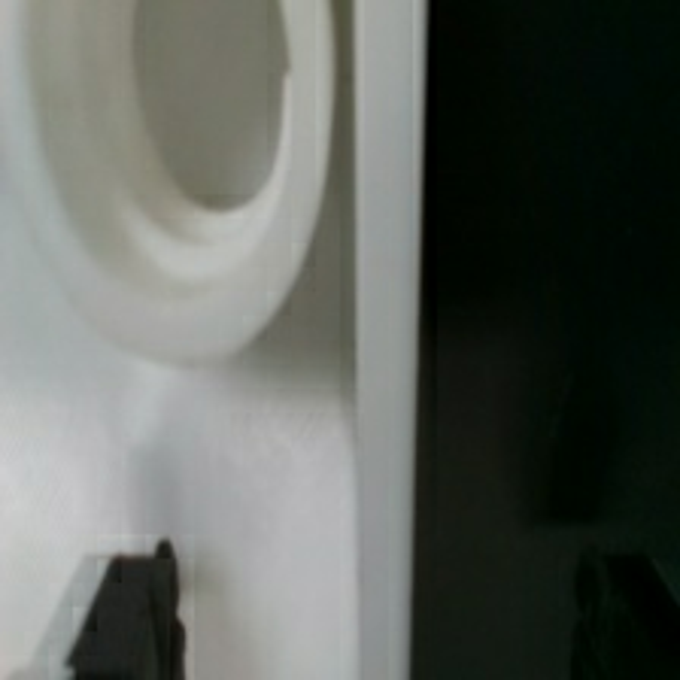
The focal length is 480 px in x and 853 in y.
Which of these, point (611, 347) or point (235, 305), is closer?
point (235, 305)

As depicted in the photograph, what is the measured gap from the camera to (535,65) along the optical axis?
74mm

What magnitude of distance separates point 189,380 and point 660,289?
0.082 meters

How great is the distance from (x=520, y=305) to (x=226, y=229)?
0.050 metres

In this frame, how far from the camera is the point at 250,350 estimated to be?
0.272ft

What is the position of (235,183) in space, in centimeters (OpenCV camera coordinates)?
(-1.7, -1.3, 7.6)

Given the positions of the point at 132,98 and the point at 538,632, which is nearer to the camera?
the point at 132,98

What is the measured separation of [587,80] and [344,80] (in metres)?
0.038

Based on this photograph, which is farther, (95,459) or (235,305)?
(95,459)

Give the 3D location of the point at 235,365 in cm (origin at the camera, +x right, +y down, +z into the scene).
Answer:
(-1.9, 0.3, 8.4)

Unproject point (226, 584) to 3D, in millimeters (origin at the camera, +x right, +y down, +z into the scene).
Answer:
(-23, 27, 93)

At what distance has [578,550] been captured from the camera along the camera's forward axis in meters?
0.093

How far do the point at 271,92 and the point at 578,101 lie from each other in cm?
4.8

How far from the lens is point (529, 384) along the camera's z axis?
86 millimetres

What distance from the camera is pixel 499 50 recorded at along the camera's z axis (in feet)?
0.243

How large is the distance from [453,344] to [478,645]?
3.8 centimetres

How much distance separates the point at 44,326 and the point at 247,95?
0.042 metres

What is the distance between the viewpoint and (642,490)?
9.1 centimetres

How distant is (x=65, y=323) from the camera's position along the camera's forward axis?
0.081 metres

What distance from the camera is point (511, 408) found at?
0.087m

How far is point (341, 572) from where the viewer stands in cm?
9.3
